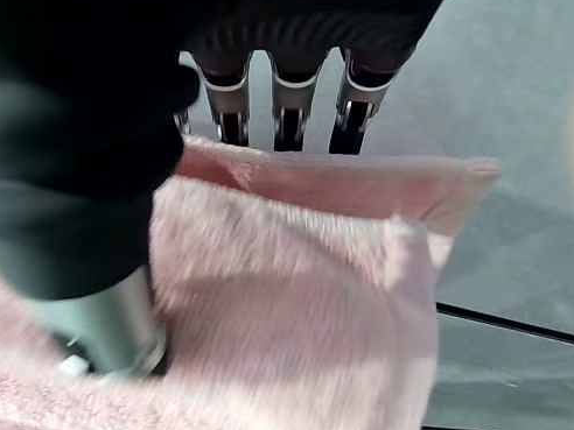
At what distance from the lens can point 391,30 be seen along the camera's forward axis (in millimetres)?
82

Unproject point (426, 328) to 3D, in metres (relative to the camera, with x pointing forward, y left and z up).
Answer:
(0.142, -0.053, -0.043)

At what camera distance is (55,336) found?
85 mm

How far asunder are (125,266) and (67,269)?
0.45 inches

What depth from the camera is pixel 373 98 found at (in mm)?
132

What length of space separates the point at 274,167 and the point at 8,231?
0.079 meters

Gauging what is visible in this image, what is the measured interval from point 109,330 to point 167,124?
0.171 feet

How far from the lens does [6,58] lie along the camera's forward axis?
0.152 feet

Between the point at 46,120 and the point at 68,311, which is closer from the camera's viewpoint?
the point at 46,120

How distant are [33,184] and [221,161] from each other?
2.45 inches

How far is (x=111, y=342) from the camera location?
3.45 inches

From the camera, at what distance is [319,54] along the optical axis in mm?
95

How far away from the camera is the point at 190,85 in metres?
0.069

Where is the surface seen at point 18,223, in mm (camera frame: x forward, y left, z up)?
(61, 46, -1)

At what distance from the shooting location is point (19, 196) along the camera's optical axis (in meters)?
0.058

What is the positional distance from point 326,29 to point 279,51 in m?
0.012

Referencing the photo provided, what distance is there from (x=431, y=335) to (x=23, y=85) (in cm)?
14.6

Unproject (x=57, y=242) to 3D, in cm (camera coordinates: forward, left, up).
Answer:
(6.4, 4.2, -0.5)

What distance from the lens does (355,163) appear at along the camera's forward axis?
0.438ft
